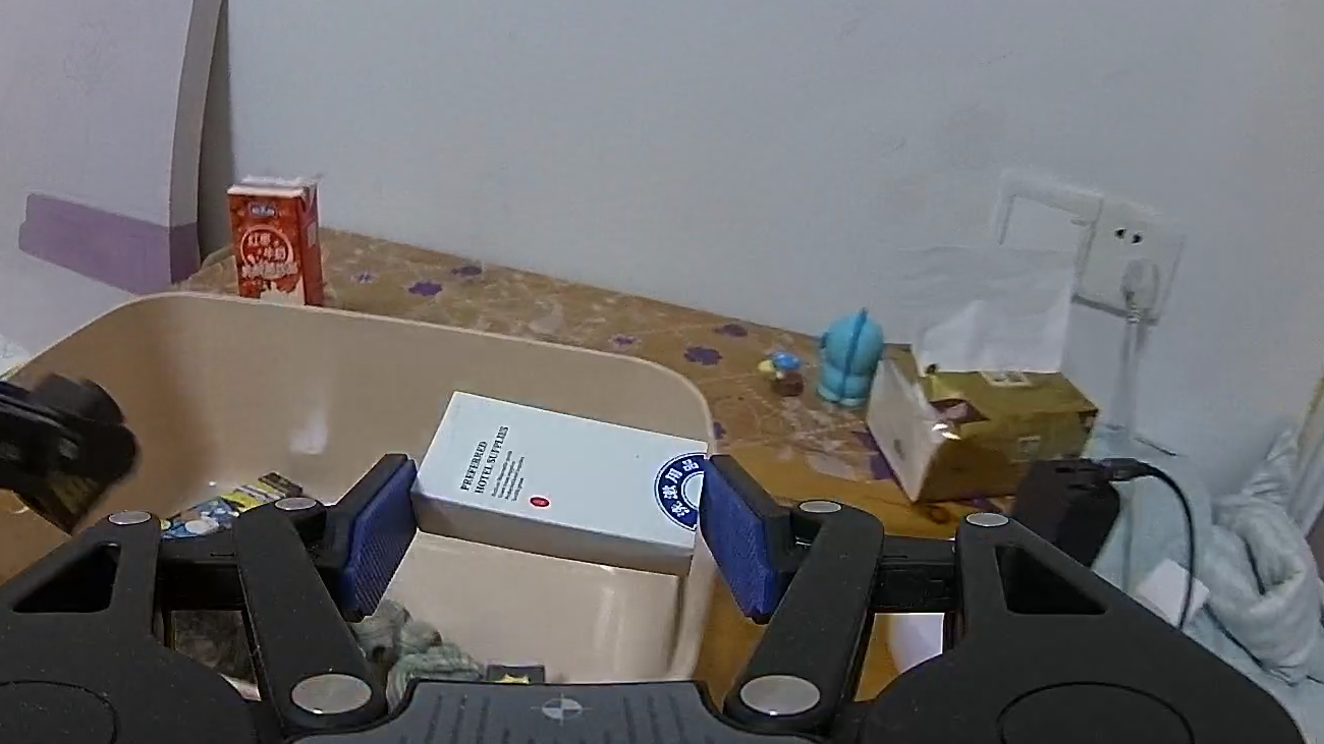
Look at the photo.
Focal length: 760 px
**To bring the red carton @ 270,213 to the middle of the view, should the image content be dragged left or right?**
right

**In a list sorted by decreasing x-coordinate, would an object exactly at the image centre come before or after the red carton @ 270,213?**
before

